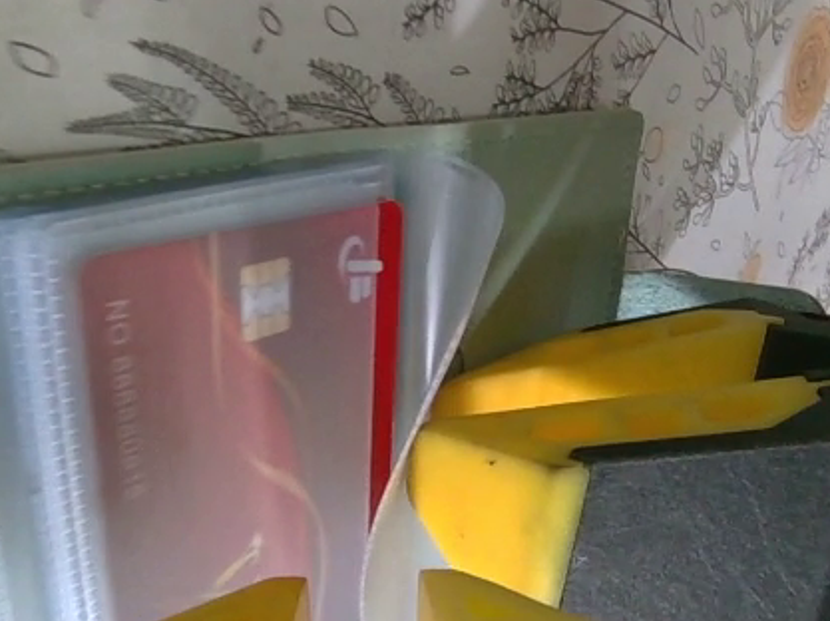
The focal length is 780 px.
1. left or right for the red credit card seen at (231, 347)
left
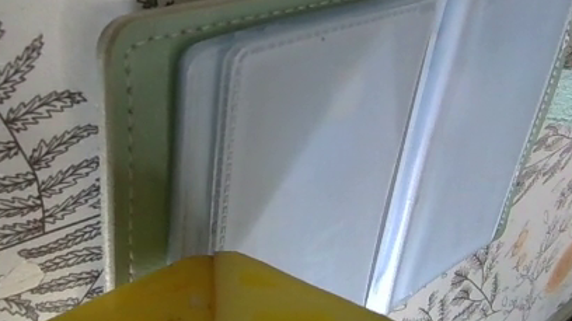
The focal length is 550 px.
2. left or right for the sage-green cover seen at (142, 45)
left
